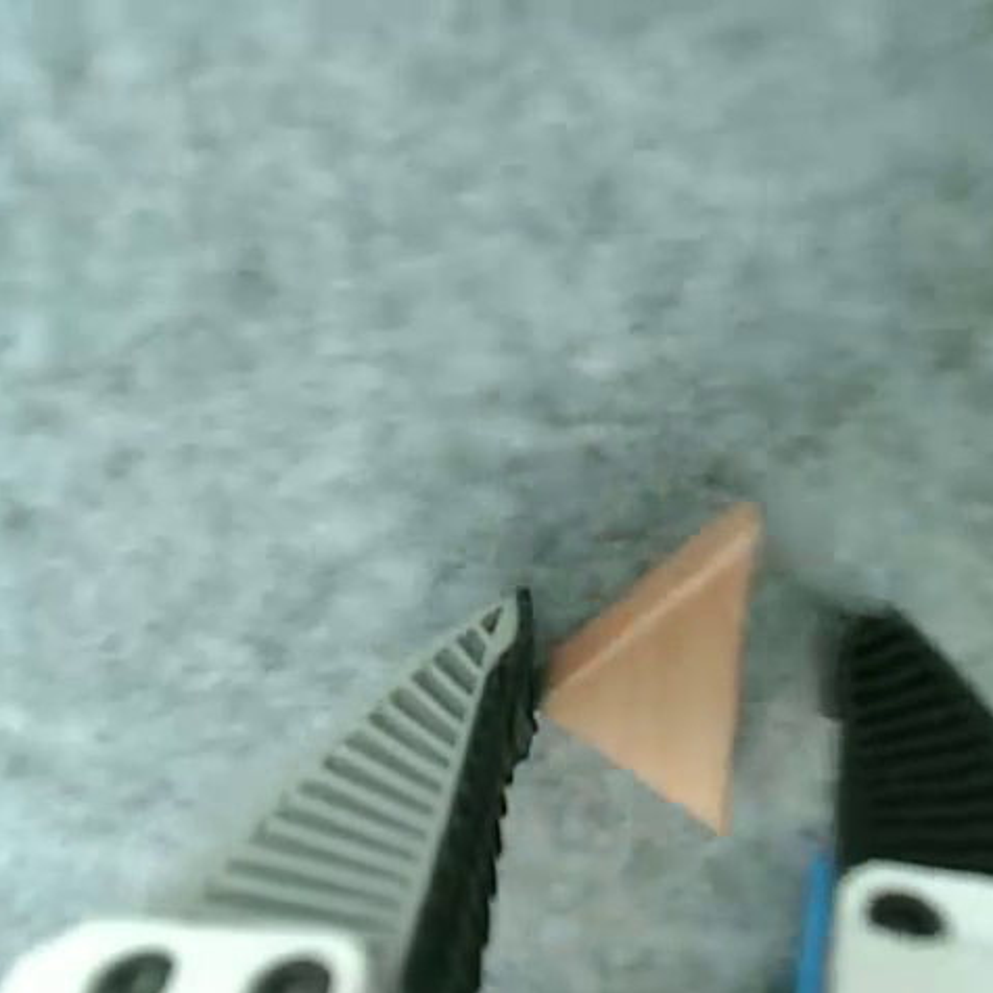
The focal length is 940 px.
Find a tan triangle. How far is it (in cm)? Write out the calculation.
Pixel: (644, 680)
Opposite edges: (559, 649), (737, 668)
Span in pixels = √((737 − 559)² + (668 − 649)²) = 179 px
Actual span ≈ 2.2 cm
Depth = focal length × actual span ÷ span in pixels = 940 × 2.2 ÷ 179 = 11.6 cm
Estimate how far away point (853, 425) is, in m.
0.10
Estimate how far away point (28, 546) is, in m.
0.11
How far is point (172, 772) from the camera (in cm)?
12.5
